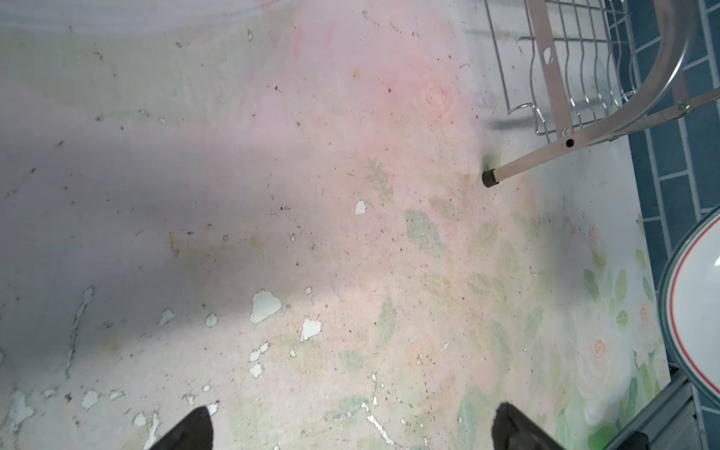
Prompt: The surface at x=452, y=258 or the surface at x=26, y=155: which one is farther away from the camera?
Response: The surface at x=452, y=258

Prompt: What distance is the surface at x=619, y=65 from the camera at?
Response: 50.8 cm

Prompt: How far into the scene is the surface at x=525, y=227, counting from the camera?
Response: 32.4 cm

